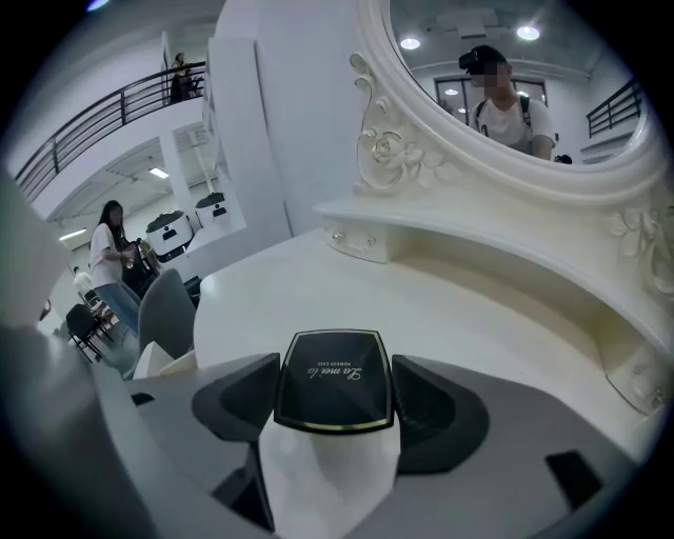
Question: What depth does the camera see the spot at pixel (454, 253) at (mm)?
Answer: Approximately 231 mm

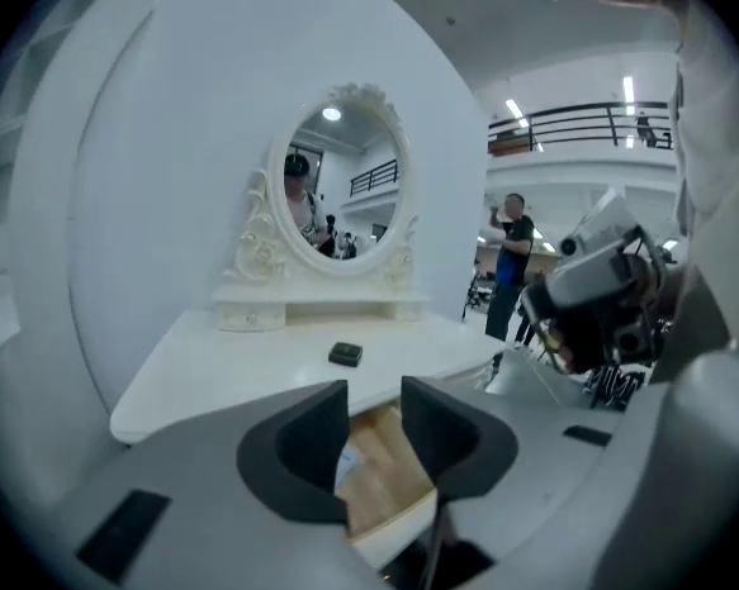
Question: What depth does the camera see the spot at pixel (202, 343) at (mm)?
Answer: Approximately 338 mm

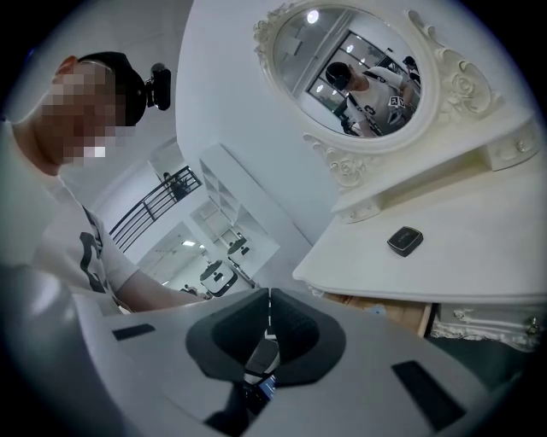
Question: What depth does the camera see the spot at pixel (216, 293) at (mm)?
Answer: Approximately 1818 mm

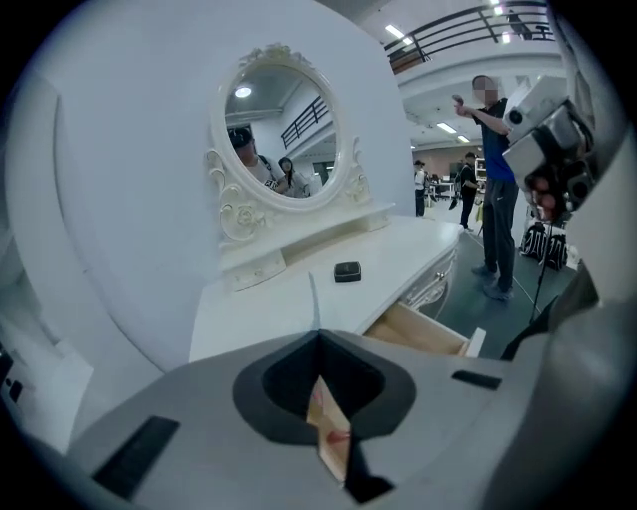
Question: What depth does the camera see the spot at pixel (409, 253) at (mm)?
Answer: Approximately 407 mm

